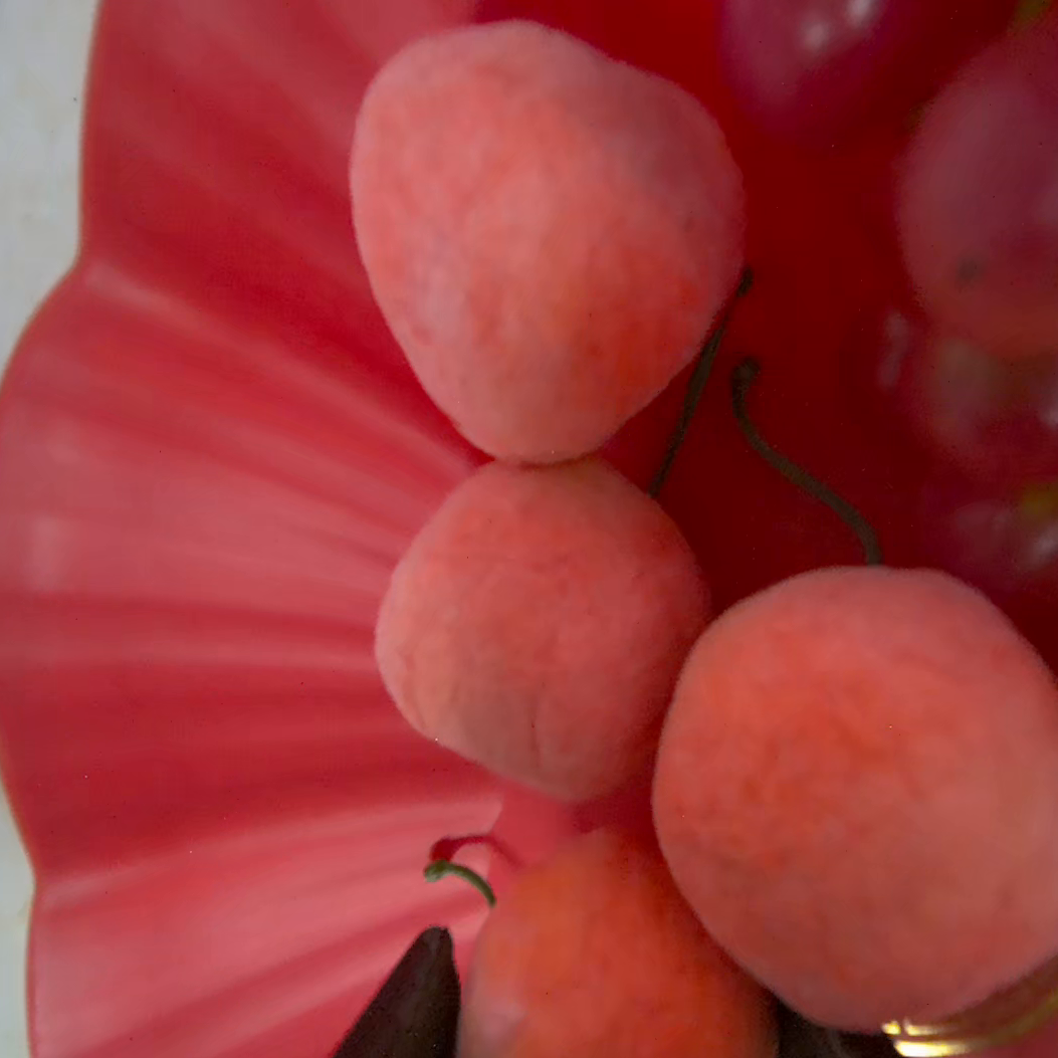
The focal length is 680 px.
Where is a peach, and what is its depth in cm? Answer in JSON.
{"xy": [546, 182], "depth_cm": 5.9}
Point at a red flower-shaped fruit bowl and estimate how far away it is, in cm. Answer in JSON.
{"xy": [224, 454], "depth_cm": 10.2}
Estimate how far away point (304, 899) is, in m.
0.119
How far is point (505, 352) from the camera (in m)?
0.065
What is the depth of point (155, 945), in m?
0.112
